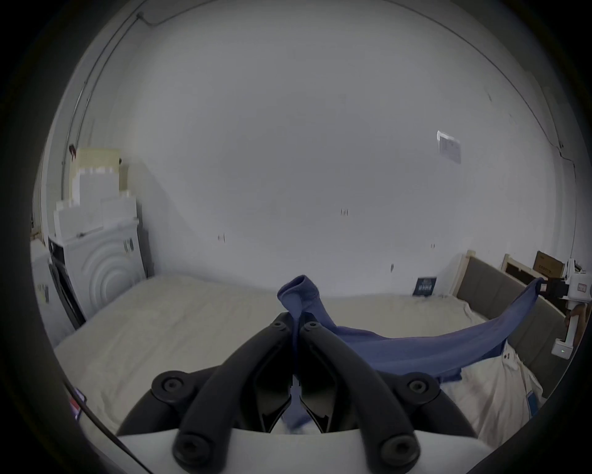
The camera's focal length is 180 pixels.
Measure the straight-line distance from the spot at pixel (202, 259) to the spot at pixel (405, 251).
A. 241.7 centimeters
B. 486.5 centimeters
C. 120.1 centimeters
C
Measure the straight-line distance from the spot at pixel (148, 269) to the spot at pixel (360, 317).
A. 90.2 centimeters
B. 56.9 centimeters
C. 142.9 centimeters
C
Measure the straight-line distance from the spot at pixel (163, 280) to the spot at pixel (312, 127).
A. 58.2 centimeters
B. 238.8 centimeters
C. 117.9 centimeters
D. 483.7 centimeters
C
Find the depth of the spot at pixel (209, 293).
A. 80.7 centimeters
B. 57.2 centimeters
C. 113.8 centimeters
A
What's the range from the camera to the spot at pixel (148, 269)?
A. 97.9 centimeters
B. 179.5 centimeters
A
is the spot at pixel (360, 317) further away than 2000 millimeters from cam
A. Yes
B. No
B
